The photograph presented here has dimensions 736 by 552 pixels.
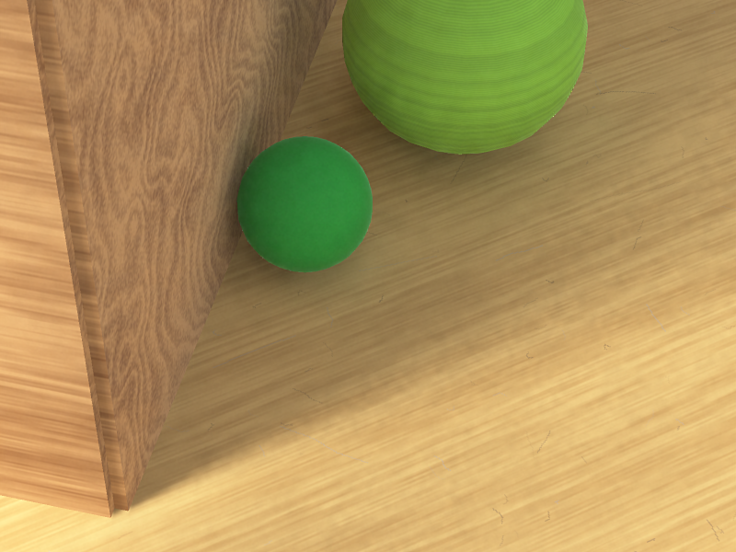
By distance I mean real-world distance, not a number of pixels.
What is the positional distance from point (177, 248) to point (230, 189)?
0.179 feet

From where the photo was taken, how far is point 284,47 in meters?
0.610

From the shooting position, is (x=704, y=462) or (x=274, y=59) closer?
(x=704, y=462)

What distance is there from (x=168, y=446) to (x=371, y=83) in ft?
0.454

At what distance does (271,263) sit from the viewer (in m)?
0.573

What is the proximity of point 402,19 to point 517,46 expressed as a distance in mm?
37

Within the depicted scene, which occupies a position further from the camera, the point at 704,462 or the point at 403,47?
the point at 403,47

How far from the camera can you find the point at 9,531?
20.26 inches

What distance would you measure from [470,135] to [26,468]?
0.593 ft

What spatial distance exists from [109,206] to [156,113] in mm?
37

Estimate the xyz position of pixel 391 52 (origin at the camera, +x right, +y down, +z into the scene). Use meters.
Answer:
(0.007, -0.071, 0.578)

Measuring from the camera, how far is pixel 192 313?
0.552 m

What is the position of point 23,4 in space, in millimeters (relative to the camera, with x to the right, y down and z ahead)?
(-73, -57, 385)

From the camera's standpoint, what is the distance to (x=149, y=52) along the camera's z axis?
0.462 meters

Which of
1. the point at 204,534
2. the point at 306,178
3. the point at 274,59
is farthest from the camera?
the point at 274,59

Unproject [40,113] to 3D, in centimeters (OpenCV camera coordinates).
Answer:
(-7.3, -3.6, 40.8)

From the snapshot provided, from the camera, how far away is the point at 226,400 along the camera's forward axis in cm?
54.8

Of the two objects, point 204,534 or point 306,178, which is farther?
point 306,178

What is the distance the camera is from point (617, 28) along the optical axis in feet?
2.201

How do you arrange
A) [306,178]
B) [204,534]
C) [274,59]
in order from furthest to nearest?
[274,59] > [306,178] > [204,534]

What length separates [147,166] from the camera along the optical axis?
1.569ft

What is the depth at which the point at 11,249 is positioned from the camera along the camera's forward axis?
444 mm

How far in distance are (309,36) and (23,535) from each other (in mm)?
219
